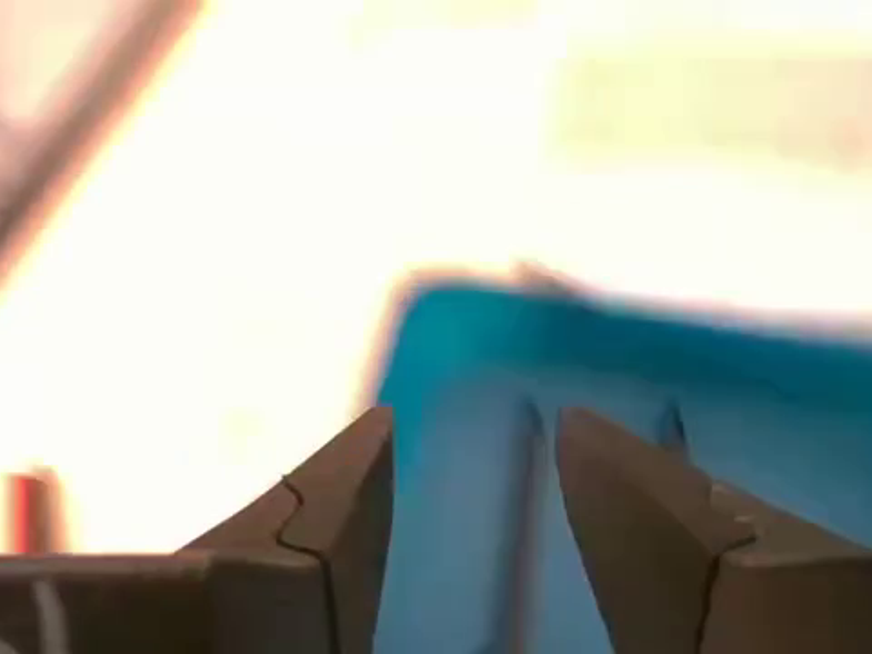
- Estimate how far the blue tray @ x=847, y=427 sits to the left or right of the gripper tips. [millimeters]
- 171 mm right
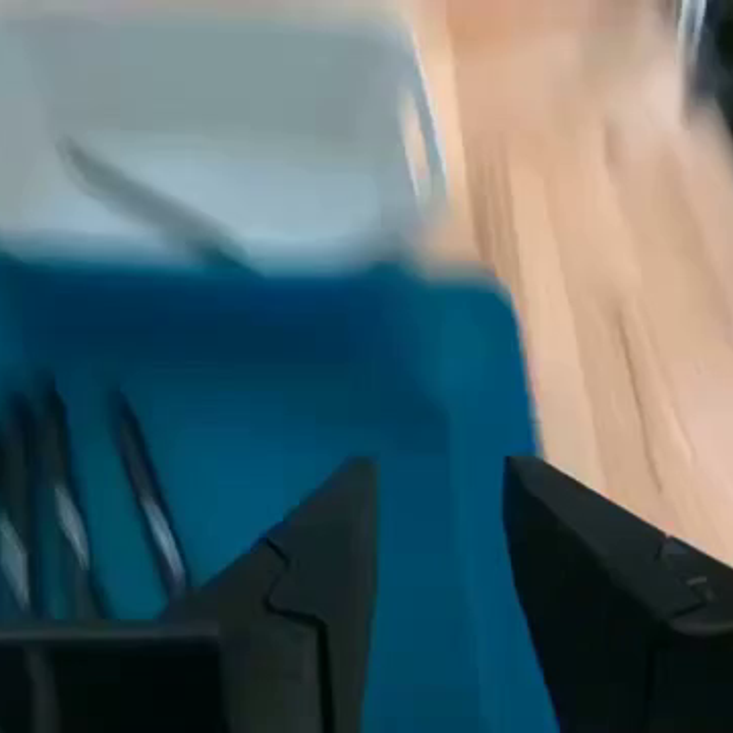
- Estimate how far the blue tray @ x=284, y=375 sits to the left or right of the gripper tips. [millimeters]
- 55 mm left
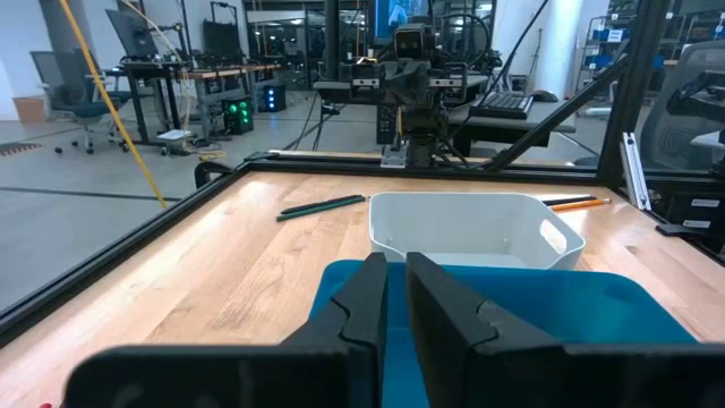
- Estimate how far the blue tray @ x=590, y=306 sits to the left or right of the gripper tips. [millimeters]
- 185 mm right
